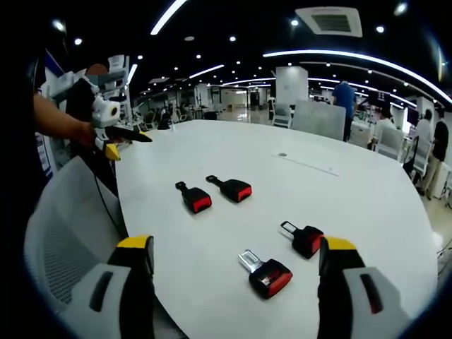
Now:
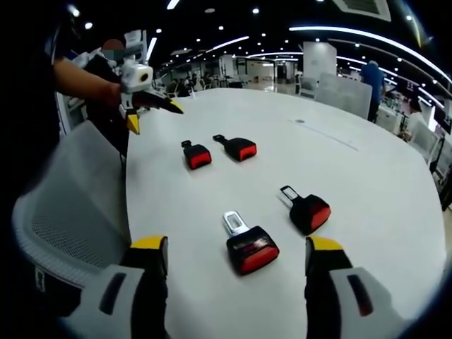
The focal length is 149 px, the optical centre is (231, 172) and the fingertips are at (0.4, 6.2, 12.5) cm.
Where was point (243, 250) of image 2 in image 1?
[266, 279]
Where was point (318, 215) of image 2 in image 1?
[316, 242]
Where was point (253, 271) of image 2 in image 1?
[275, 294]
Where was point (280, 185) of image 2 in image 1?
[279, 221]
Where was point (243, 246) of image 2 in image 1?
[264, 276]
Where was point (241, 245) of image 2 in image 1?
[262, 276]
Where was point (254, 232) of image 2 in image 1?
[270, 264]
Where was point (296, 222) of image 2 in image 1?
[299, 250]
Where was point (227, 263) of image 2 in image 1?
[252, 292]
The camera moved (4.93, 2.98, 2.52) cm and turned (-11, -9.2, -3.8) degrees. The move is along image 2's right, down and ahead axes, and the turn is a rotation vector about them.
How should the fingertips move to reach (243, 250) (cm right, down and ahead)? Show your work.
Match in image 1: (266, 279)
Lens distortion: too large to triangulate
Depth by eye ≈ 13.9 cm
Right of the camera ≈ 1.3 cm
Down from the camera ≈ 8.0 cm
Offset = (right, down, depth) − fingertips = (1.3, 8.0, 13.9) − (0.4, 6.2, 12.5) = (0.9, 1.8, 1.4) cm
Between the fingers? maybe
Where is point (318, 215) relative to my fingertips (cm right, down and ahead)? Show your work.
Match in image 1: (316, 242)
Lens distortion: too large to triangulate
Depth by eye ≈ 15.9 cm
Right of the camera ≈ 10.9 cm
Down from the camera ≈ 5.4 cm
Offset = (right, down, depth) − fingertips = (10.9, 5.4, 15.9) − (0.4, 6.2, 12.5) = (10.5, -0.8, 3.4) cm
Between the fingers? no
